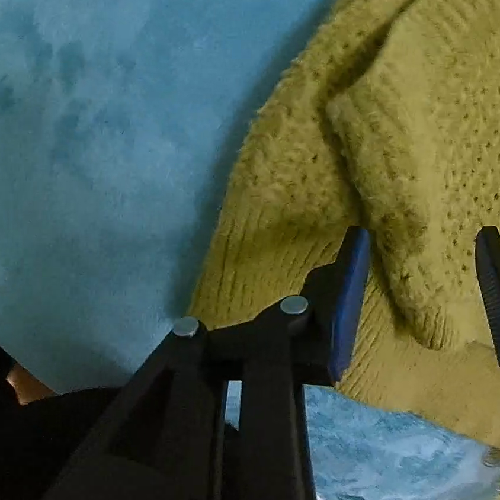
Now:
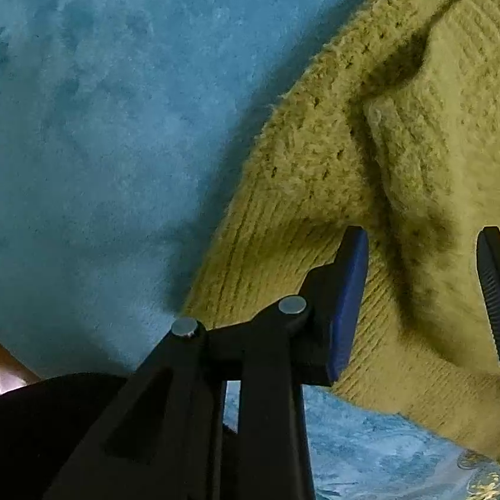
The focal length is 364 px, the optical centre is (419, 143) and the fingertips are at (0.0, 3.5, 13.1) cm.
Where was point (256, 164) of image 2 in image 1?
[240, 175]
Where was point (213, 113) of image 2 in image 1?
[201, 133]
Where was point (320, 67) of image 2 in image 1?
[289, 80]
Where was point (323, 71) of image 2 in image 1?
[292, 84]
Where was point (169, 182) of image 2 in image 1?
[167, 199]
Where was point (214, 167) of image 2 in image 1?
[206, 182]
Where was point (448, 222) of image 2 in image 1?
[416, 207]
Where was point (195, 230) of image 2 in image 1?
[194, 242]
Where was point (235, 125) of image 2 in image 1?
[222, 142]
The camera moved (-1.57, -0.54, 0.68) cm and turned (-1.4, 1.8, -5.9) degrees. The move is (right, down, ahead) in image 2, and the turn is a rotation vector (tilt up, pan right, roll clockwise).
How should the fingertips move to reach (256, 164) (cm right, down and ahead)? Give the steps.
Same point in image 1: (240, 175)
Lens distortion: too large to triangulate
Estimated depth ~ 11.9 cm
Right of the camera ~ -5.7 cm
Down from the camera ~ 0.7 cm
From the fingertips = (right, down, depth) - fingertips = (-5.7, 0.7, 11.9) - (0.0, 3.5, 13.1) = (-5.7, -2.8, -1.2) cm
Between the fingers? no
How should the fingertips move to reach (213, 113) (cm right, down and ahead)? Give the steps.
Same point in image 1: (201, 133)
Lens distortion: too large to triangulate
Estimated depth ~ 12.4 cm
Right of the camera ~ -8.0 cm
Down from the camera ~ -1.1 cm
From the fingertips = (right, down, depth) - fingertips = (-8.0, -1.1, 12.4) - (0.0, 3.5, 13.1) = (-8.0, -4.6, -0.7) cm
Between the fingers? no
